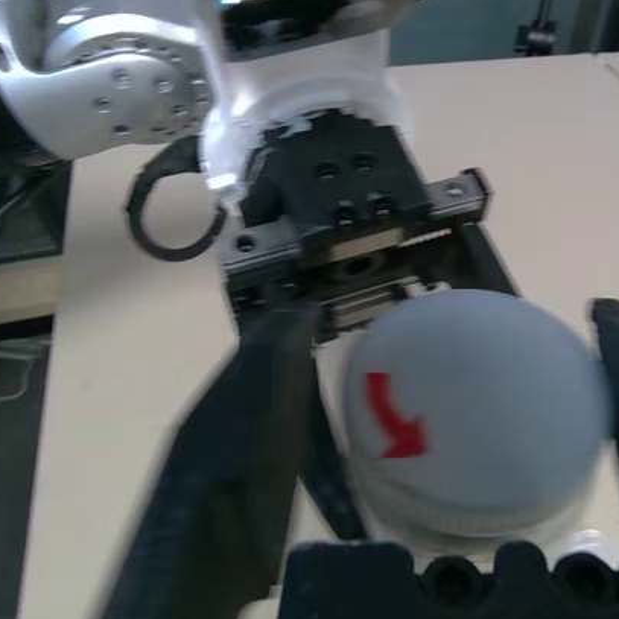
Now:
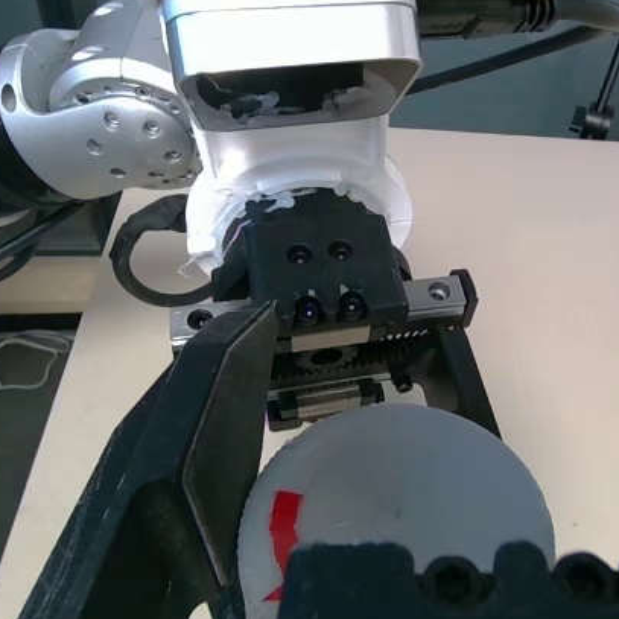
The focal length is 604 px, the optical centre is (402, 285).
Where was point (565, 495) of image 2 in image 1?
hidden
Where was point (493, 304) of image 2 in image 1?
hidden
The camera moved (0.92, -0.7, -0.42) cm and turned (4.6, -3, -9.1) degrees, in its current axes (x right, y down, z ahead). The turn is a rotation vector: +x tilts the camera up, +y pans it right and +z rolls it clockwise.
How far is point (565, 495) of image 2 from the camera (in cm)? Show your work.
Same point in image 1: hidden, so can't triangulate
Estimated depth: about 35.4 cm
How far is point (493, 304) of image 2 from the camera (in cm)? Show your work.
Same point in image 1: hidden, so can't triangulate
Estimated depth: about 48.5 cm
